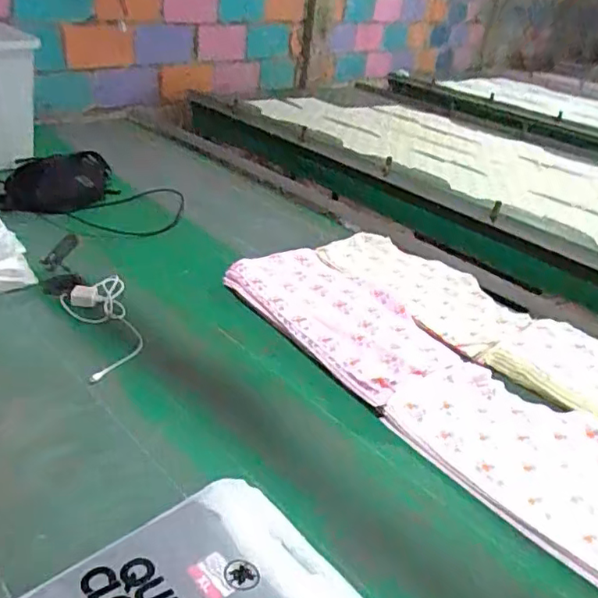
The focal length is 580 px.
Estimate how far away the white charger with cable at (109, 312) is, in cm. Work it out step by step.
Opposite edges: (78, 284), (111, 372)
Actual size ≈ 16.6 cm
Apparent size = √((111 - 78)² + (372 - 284)²) = 94 px
Depth = focal length · actual size / apparent size = 580 · 16.6 / 94 = 102.4 cm
